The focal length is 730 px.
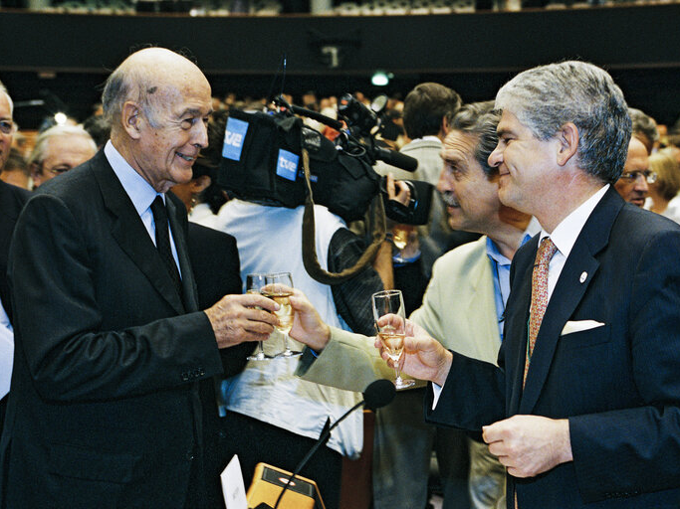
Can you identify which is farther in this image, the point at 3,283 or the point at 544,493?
the point at 3,283

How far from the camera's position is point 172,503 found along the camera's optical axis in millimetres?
1794

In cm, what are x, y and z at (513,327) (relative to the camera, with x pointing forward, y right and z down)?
(171, 41, 17)

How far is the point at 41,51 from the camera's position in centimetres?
1250

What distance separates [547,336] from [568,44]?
1146cm

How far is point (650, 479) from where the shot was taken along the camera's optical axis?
1.32 metres

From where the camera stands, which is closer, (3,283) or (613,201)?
(613,201)

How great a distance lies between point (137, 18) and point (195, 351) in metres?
12.0

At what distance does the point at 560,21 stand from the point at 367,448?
423 inches

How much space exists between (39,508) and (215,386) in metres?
0.82

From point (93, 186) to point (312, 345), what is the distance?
2.40ft

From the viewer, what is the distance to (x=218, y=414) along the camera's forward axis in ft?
7.89

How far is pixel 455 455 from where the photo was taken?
8.95ft

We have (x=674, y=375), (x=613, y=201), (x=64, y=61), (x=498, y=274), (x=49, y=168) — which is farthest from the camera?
(x=64, y=61)

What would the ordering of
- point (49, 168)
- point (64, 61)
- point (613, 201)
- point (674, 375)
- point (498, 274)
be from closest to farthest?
point (674, 375), point (613, 201), point (498, 274), point (49, 168), point (64, 61)

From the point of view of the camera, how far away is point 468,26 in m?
12.2

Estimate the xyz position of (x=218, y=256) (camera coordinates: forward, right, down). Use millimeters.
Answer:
(2306, -381, 8)

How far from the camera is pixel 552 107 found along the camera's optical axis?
157 centimetres

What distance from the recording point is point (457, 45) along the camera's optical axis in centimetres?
1229

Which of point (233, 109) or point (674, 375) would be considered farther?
point (233, 109)

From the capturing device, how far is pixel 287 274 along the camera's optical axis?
1900 millimetres

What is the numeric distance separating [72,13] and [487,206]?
471 inches

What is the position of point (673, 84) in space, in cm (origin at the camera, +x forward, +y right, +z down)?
(1184, 546, -278)
